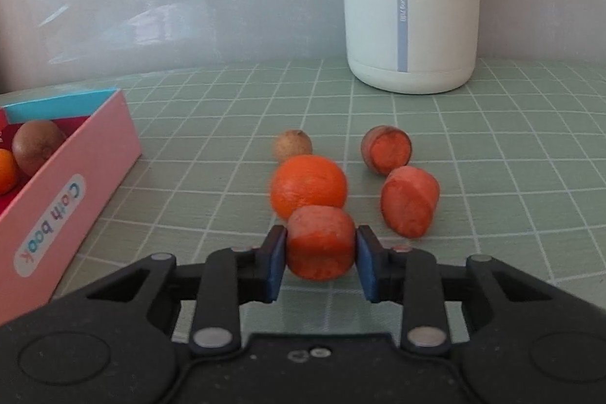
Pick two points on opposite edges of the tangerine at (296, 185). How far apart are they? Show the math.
Real size: about 3.9 cm
Edges: (269, 192), (345, 175)
Apparent size = sqrt((345 - 269)^2 + (192 - 175)^2) = 78 px
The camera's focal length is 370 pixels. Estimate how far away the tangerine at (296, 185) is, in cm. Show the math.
Depth = focal length * real size / apparent size = 370 * 3.9 / 78 = 18.5 cm
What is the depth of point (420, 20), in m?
0.276
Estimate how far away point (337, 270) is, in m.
0.124
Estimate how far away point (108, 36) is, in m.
0.465
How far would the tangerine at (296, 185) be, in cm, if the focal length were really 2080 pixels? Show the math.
Depth = focal length * real size / apparent size = 2080 * 3.9 / 78 = 104.0 cm
